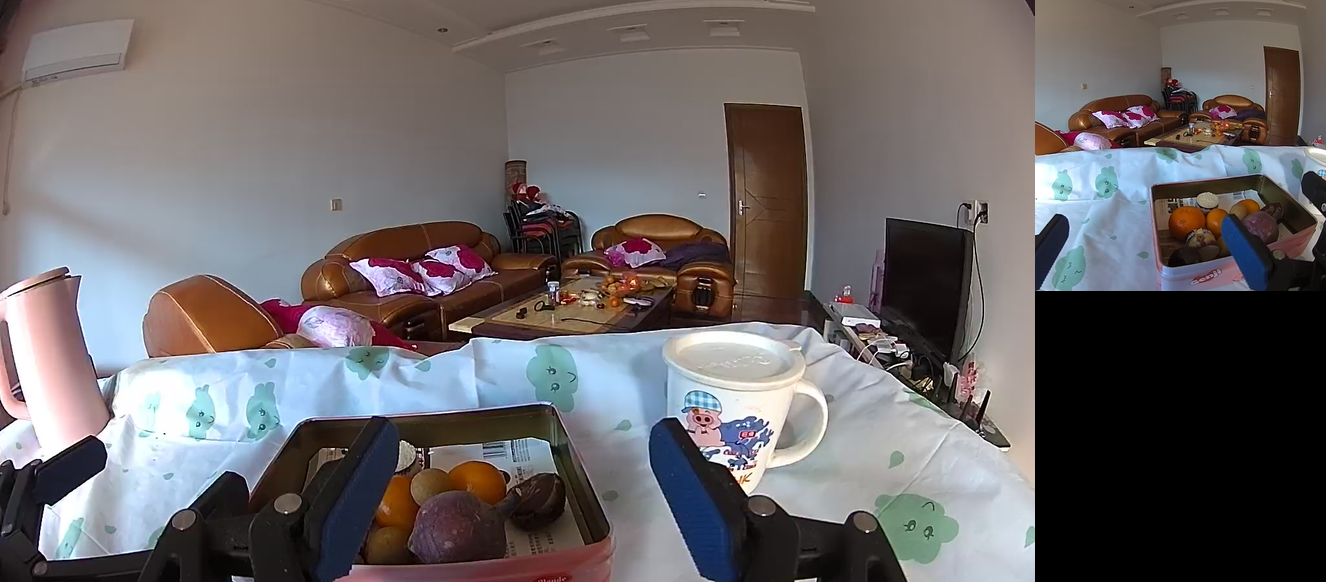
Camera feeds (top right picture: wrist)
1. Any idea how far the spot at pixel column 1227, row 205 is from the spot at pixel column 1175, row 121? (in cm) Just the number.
309
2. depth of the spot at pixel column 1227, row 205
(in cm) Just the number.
28
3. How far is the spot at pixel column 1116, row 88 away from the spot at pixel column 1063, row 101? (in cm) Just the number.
117
